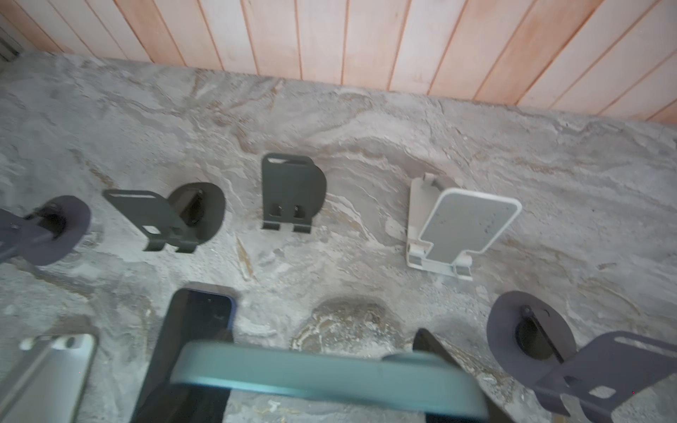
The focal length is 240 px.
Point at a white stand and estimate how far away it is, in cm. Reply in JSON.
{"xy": [459, 219], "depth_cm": 21.5}
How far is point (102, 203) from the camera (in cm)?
31.2
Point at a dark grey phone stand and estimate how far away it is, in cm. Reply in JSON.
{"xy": [180, 221], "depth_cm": 23.2}
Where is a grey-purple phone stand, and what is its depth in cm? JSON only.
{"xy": [41, 237], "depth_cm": 25.8}
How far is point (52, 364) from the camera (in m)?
0.235
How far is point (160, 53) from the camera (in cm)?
41.4
